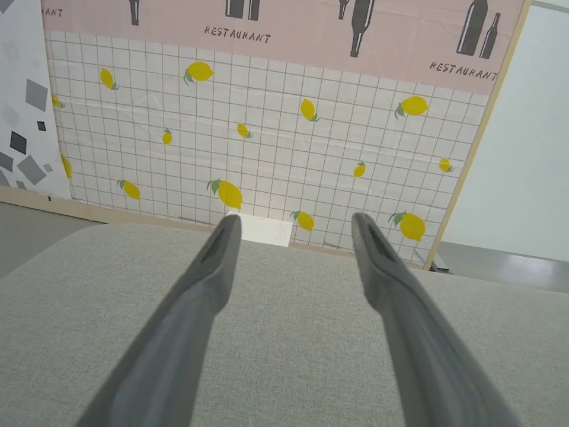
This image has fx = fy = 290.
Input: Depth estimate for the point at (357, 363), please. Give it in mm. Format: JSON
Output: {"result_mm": 263}
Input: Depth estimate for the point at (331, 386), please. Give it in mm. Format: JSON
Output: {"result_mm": 240}
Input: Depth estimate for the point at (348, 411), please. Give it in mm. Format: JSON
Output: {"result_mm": 223}
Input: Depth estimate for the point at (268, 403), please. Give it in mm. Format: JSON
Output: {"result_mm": 223}
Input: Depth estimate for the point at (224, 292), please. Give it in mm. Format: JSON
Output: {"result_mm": 85}
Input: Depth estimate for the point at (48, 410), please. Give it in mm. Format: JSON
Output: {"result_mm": 202}
